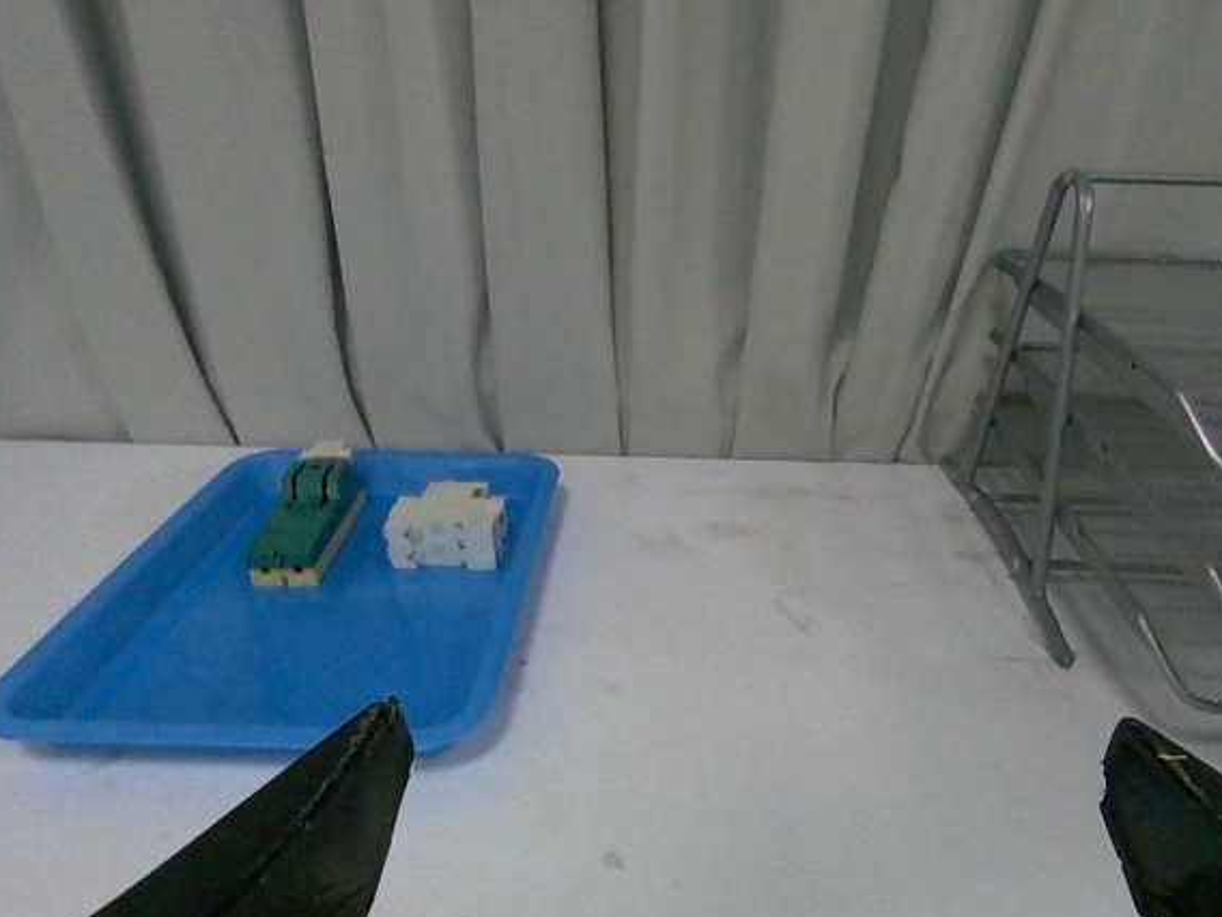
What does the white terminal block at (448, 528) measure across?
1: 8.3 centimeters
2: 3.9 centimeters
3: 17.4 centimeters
1
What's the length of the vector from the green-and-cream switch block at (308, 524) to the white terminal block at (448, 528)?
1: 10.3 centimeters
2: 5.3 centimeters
1
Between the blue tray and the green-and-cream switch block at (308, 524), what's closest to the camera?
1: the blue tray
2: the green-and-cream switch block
1
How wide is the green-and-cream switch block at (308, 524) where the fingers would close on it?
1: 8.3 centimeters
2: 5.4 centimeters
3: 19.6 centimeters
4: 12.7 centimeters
2
